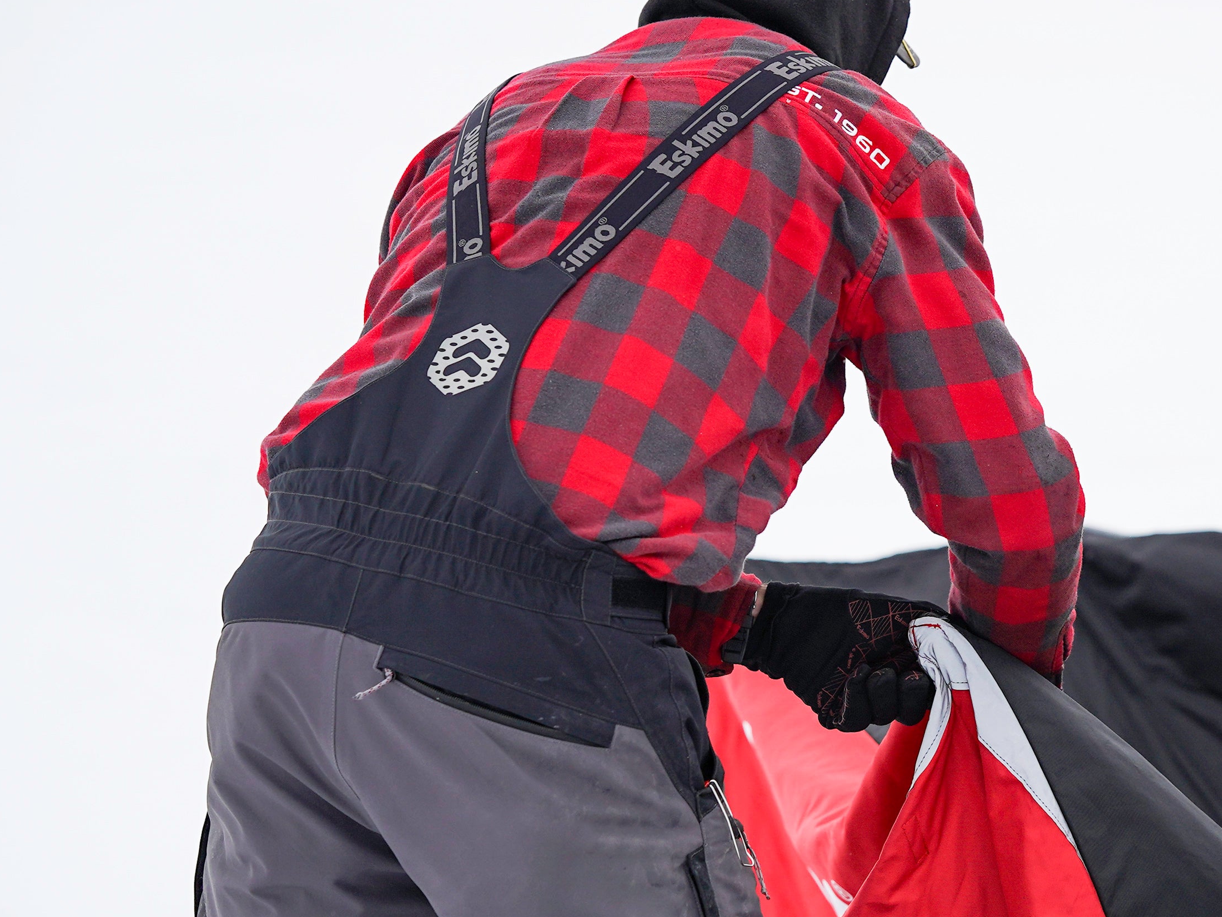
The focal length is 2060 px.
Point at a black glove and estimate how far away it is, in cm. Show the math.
Position in the image: (841, 653)
Edges: (757, 615), (931, 695)
Size in pixels = √((931 - 757)² + (695 - 615)²) = 192 px
Real size ≈ 18.3 cm
Depth = focal length · real size / size in pixels = 2060 · 18.3 / 192 = 196.3 cm
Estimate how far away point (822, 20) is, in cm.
192.9
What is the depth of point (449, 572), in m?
1.614
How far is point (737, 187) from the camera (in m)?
1.691
